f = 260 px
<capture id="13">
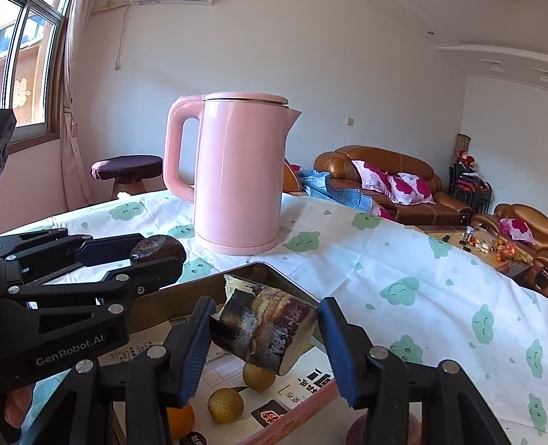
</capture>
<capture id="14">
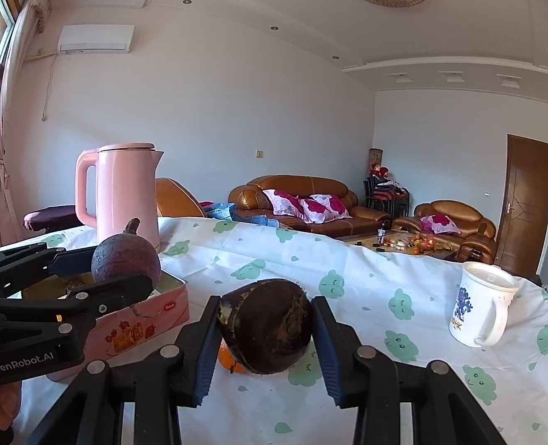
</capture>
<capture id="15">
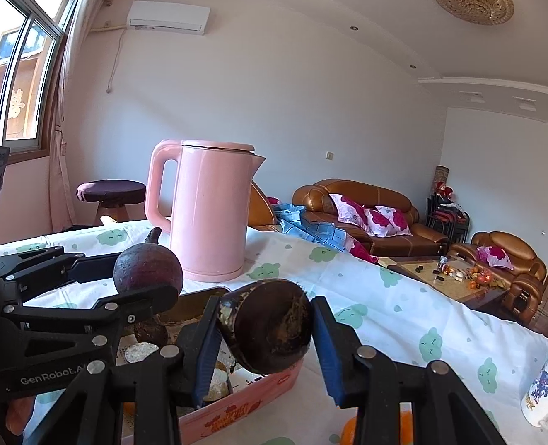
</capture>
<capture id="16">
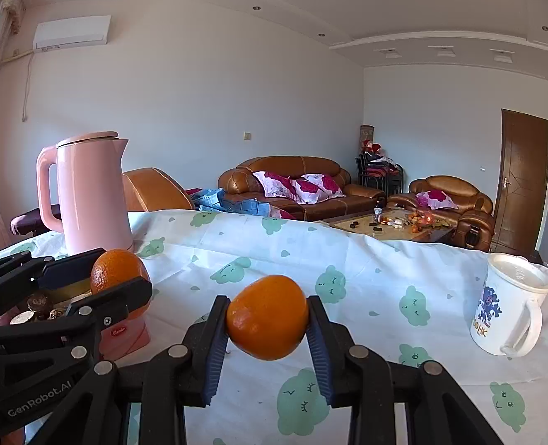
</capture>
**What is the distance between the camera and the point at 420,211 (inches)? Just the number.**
81.8

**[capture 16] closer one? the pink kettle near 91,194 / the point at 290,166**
pink kettle near 91,194

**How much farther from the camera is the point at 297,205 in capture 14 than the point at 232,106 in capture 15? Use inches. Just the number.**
14.3

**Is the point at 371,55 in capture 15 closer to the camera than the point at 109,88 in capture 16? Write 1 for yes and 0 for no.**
0

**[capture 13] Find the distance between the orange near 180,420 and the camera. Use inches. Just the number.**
4.4

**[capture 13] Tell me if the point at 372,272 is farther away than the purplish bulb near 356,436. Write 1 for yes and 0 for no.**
1

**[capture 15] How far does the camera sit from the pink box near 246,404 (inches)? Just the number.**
6.7

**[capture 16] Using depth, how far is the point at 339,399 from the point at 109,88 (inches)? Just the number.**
106.6

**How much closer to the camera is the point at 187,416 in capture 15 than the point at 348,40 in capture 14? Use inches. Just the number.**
103.3

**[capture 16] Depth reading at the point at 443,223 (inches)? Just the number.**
77.6

